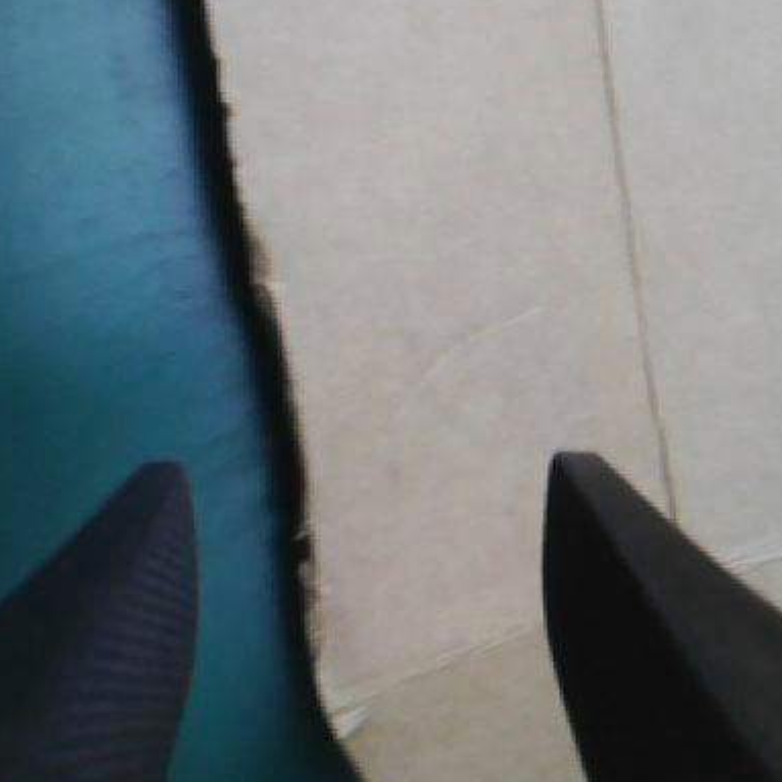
**Question:** Going 200mm along the direction the fingers point: short of the box near <535, 133> still? (yes/no)
**Answer:** no

**Question:** How much do the fingers need to go left or right to get in line with the box near <535, 133> (millimetres)?
**Answer:** right: 41mm

**Question:** In the wrist camera's image, what's the vertical gap between the box near <535, 133> and the gripper's pointing direction (millimetres)?
**Answer:** up: 16mm

